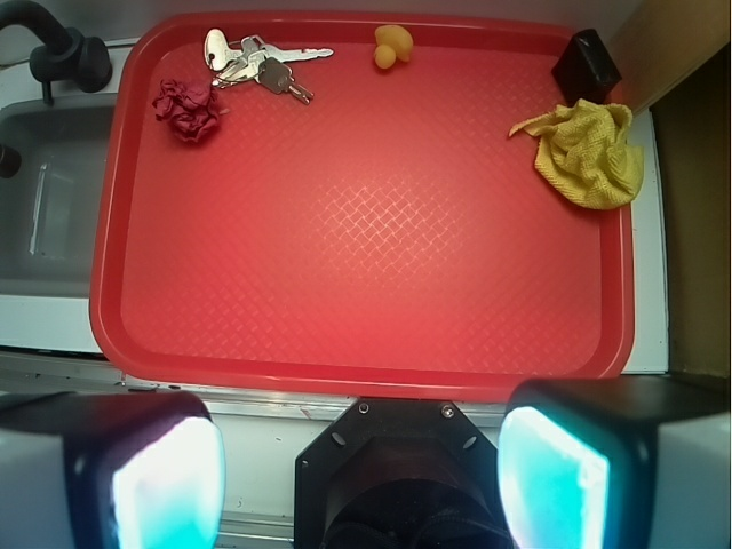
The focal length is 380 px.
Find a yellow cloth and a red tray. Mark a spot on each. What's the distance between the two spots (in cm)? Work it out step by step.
Yellow cloth: at (591, 154), depth ≈ 25.8 cm
Red tray: at (355, 286), depth ≈ 29.6 cm
Gap in the image plane ≈ 19.3 cm
Depth gap = 29.6 − 25.8 = 3.8 cm
Total distance = √(gap in the image plane² + depth gap²) = √(19.3² + 3.8²) = 19.7 cm
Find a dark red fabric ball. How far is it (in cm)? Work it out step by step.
Pixel: (189, 111)
Edge pixels: (160, 82), (214, 128)
Apparent size = √((214 − 160)² + (128 − 82)²) = 71 px
Physical size ≈ 5.7 cm
Distance from the camera = focal length × physical size / apparent size = 380 × 5.7 / 71 = 30.5 cm
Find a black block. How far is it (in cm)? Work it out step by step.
Pixel: (586, 64)
Edge pixels: (558, 85), (609, 57)
Apparent size = √((609 − 558)² + (85 − 57)²) = 58 px
Physical size ≈ 4.3 cm
Distance from the camera = focal length × physical size / apparent size = 380 × 4.3 / 58 = 28.2 cm
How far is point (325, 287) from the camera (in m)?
0.30
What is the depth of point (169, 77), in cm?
32.4
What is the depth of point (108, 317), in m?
0.29
